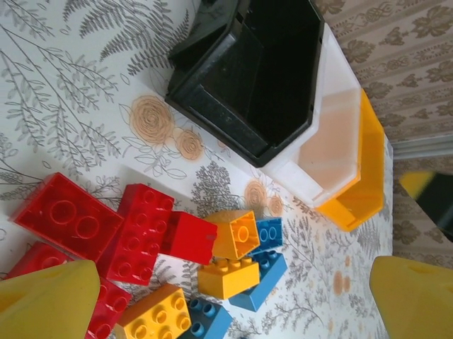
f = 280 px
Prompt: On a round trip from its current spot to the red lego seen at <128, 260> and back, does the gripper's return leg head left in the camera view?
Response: No.

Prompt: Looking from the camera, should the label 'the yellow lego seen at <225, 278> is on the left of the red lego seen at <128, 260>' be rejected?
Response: Yes.

